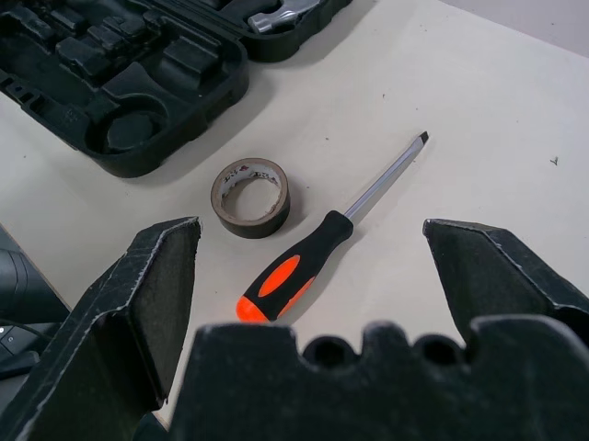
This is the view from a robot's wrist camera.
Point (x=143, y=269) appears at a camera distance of 6.5 centimetres.
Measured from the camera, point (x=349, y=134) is 26.6 centimetres away.
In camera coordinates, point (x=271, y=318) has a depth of 19.3 centimetres.
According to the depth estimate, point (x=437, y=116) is 26.7 centimetres from the camera.
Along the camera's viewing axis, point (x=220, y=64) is 28.9 centimetres out.
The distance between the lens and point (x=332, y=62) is 29.7 centimetres.
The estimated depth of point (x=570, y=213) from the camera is 22.3 centimetres.
